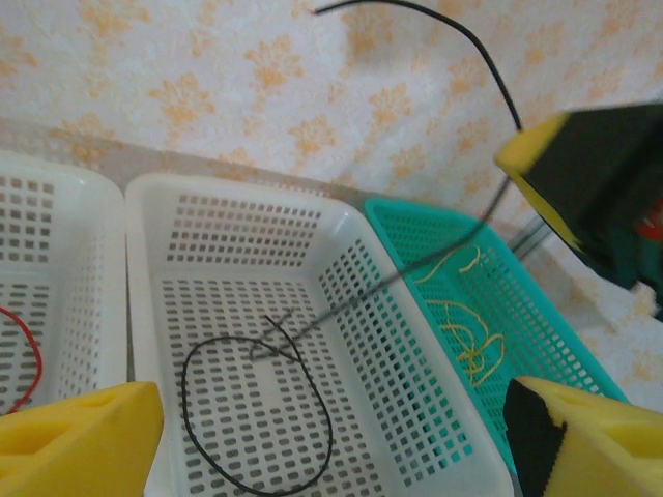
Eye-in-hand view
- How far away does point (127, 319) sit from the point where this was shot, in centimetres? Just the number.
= 26.9
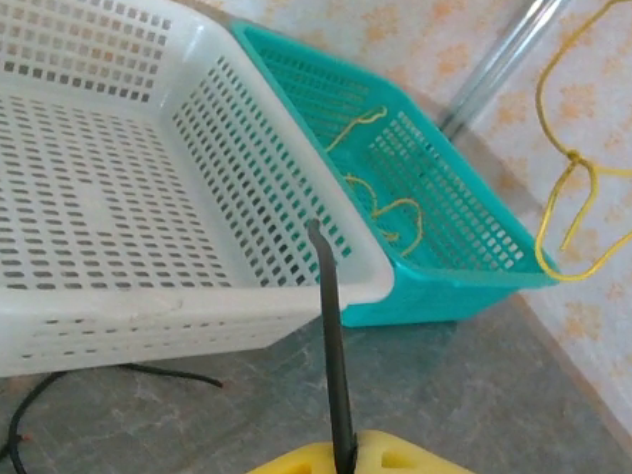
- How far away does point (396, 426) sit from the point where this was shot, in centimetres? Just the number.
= 42.1
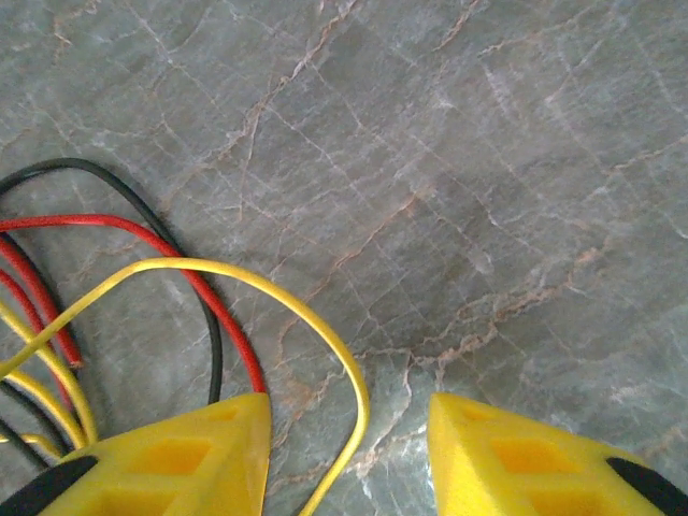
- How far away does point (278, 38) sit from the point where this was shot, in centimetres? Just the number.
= 11.6
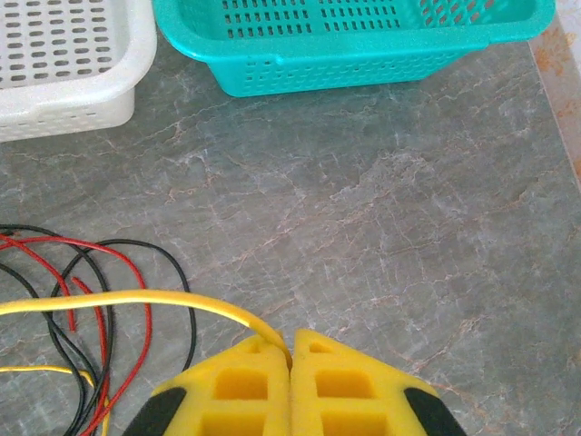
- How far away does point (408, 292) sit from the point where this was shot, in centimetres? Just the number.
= 29.1
